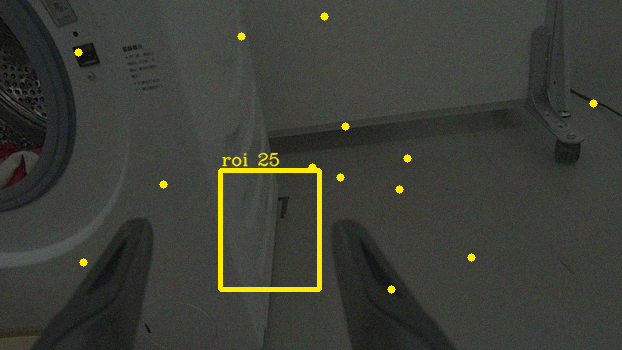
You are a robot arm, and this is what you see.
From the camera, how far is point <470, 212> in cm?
~90.9 centimeters

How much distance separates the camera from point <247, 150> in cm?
~71.5 centimeters

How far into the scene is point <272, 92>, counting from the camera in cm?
~107.2 centimeters

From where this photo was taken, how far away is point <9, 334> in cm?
~55.5 centimeters

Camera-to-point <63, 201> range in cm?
~52.3 centimeters

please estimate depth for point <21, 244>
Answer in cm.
~55.0 centimeters

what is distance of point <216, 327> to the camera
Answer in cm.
~61.2 centimeters

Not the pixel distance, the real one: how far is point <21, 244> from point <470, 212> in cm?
~76.2 centimeters

